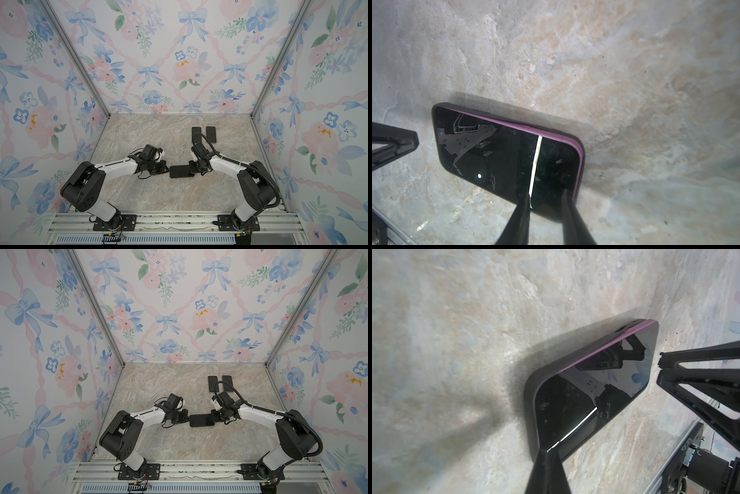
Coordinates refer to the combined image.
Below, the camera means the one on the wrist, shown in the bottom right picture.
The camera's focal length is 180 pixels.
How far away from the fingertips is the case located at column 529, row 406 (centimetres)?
Close to 2.7 cm.

